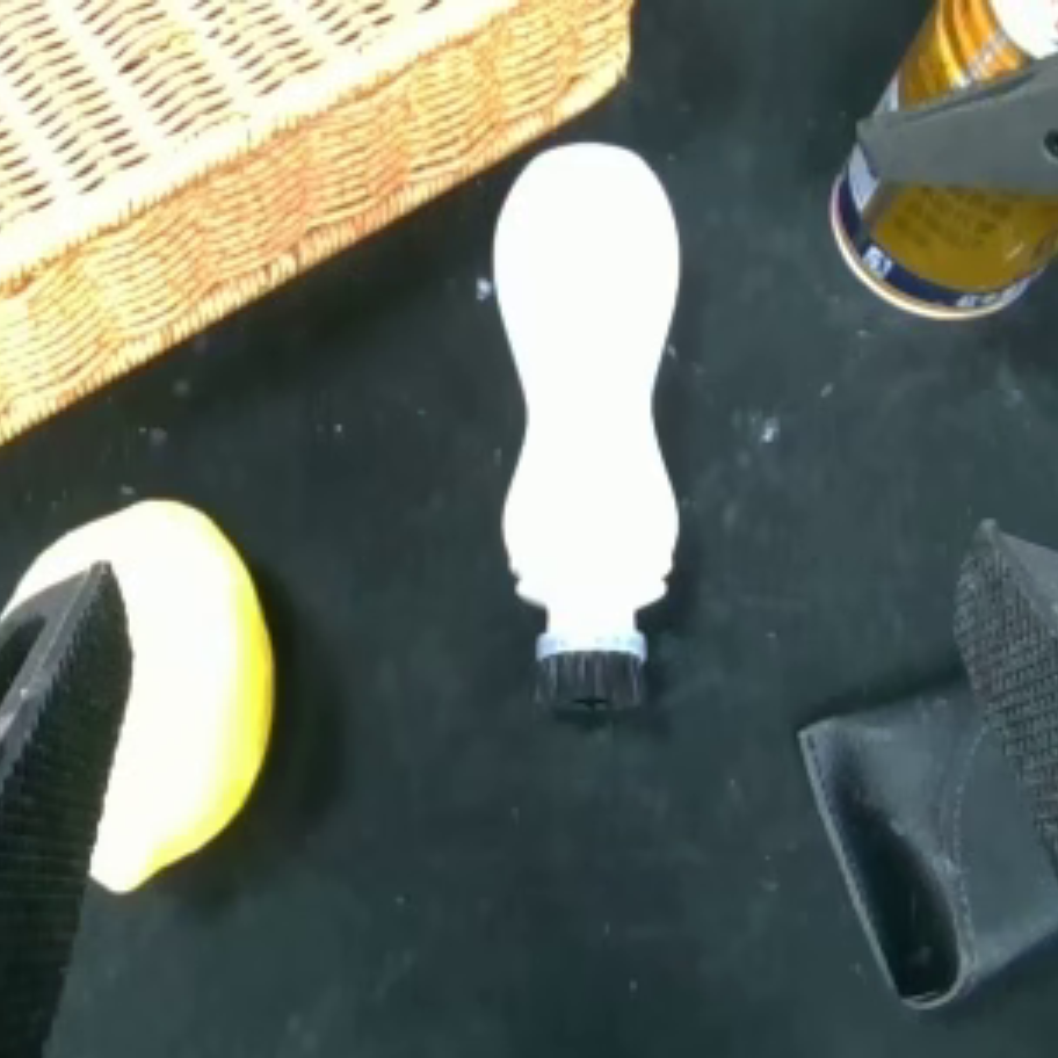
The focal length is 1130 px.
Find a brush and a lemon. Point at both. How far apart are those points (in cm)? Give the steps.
Brush: at (582, 384), depth ≈ 28.9 cm
Lemon: at (189, 690), depth ≈ 24.4 cm
Offset in the image plane ≈ 11.8 cm
Depth offset = 28.9 − 24.4 = 4.5 cm
Distance = √(offset in the image plane² + depth offset²) = √(11.8² + 4.5²) = 12.6 cm
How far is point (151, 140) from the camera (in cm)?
32.9
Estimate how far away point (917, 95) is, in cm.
28.1
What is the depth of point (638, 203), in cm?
30.2
